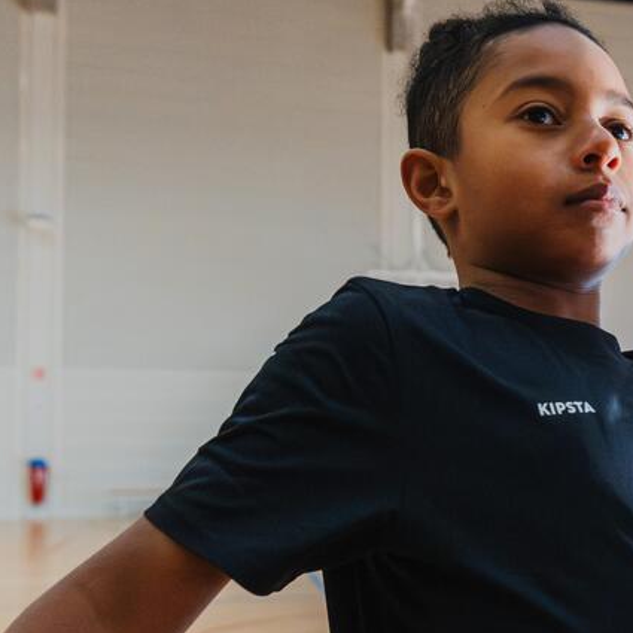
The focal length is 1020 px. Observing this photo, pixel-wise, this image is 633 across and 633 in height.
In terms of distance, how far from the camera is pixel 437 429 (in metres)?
0.73

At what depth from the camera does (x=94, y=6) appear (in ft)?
47.6

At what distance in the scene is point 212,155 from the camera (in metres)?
14.5

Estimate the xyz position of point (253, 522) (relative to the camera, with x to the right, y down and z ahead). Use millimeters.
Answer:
(-42, 140, 682)

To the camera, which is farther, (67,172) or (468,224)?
(67,172)

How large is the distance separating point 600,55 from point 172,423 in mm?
13259

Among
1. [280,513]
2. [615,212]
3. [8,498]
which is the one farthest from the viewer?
[8,498]

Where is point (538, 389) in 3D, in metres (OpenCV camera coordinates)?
(0.18, 0.06, 0.80)

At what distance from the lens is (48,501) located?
13.5 meters

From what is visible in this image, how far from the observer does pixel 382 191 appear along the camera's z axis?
1485 cm

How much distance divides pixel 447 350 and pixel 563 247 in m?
0.20

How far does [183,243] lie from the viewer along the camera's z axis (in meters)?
14.3

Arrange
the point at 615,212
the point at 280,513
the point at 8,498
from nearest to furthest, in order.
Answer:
the point at 280,513 < the point at 615,212 < the point at 8,498

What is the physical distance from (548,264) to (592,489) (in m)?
0.23

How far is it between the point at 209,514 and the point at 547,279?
0.41m

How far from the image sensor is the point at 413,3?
48.7 ft

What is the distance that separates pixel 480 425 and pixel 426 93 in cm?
43

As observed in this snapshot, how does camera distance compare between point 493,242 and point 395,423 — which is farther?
point 493,242

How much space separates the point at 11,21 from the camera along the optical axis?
14345mm

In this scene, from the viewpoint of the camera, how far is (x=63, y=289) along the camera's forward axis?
13929 millimetres

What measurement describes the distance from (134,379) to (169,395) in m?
0.50

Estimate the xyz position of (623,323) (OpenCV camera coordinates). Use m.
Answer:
(4.60, 0.13, 15.07)
